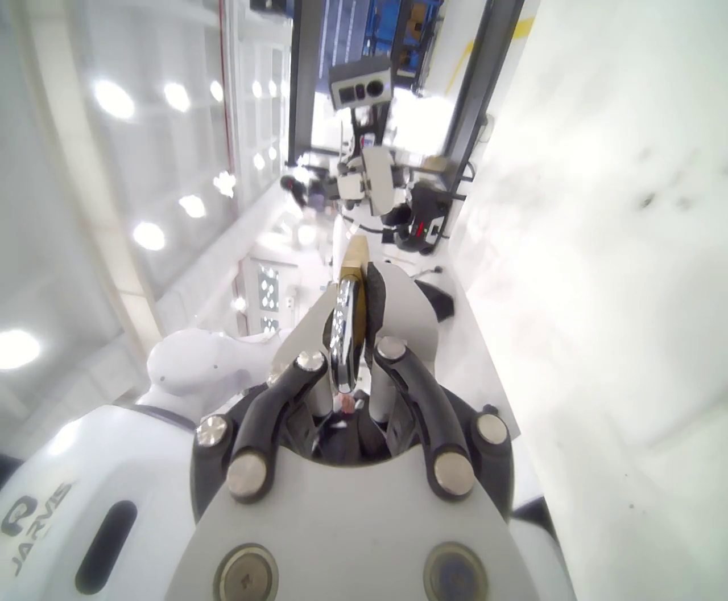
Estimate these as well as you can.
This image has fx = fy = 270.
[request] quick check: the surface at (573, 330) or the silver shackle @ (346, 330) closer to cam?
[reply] the silver shackle @ (346, 330)
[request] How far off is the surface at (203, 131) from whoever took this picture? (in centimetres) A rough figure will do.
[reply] approx. 399 centimetres
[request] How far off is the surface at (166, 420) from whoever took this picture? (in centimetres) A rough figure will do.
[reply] approx. 31 centimetres
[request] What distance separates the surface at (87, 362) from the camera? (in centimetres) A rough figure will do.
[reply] approx. 344 centimetres
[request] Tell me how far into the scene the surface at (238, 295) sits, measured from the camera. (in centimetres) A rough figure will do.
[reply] approx. 533 centimetres
